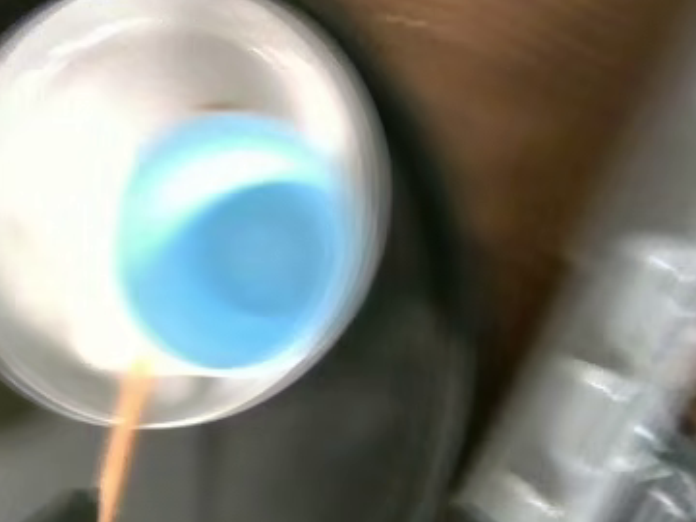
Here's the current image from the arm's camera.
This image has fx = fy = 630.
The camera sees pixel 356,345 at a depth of 26 cm.
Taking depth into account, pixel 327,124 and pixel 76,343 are 15 cm apart.
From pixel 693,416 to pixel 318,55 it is 20 cm.
